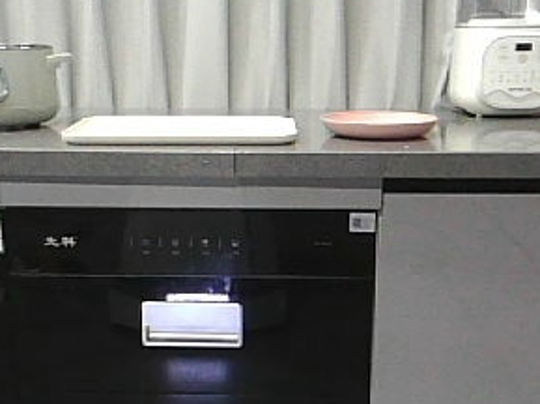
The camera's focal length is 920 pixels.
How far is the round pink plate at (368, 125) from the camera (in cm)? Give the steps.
Actual size ≈ 16.8 cm
Edges: (327, 125), (432, 125)
Apparent size = 432 - 327 = 105 px
Depth = focal length × actual size / apparent size = 920 × 16.8 / 105 = 147.2 cm
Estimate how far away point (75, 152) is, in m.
1.398
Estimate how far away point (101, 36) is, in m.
1.942
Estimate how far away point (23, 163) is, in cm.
140.6
